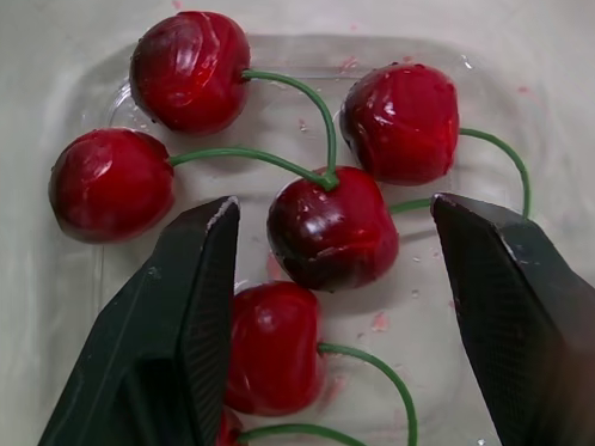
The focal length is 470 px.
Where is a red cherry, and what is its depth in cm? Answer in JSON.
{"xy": [399, 120], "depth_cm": 11.3}
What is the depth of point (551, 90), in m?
0.14
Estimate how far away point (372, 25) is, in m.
0.14
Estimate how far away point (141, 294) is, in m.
0.07
